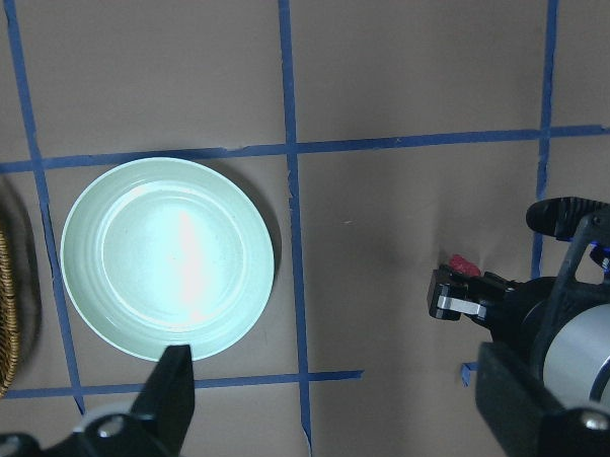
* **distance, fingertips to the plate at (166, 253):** 33.0 centimeters
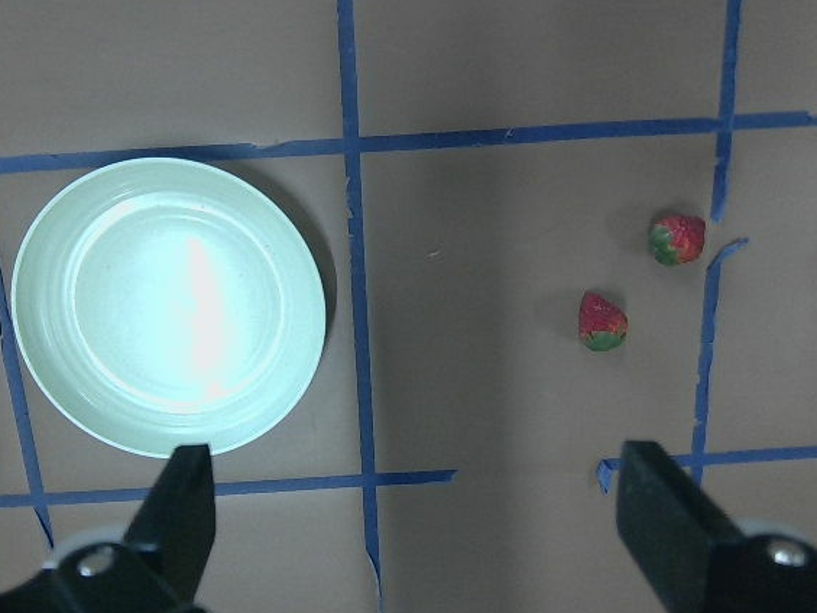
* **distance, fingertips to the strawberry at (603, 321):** 31.2 centimeters
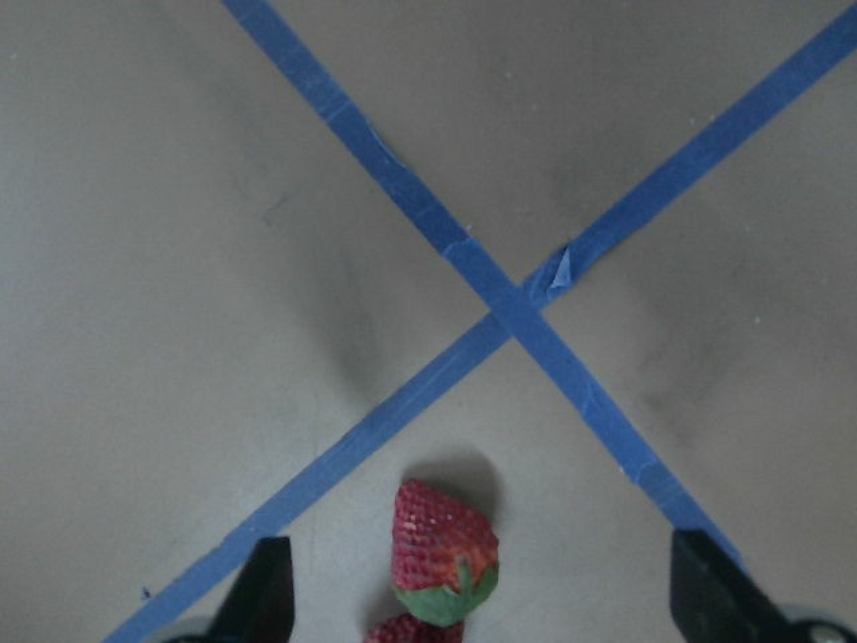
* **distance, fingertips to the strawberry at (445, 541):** 1.2 centimeters
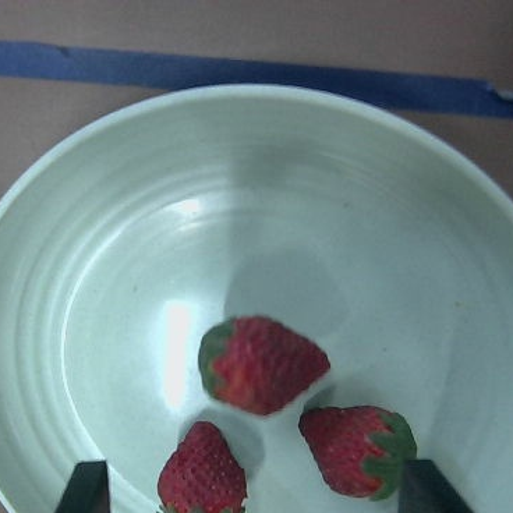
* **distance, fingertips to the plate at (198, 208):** 9.0 centimeters
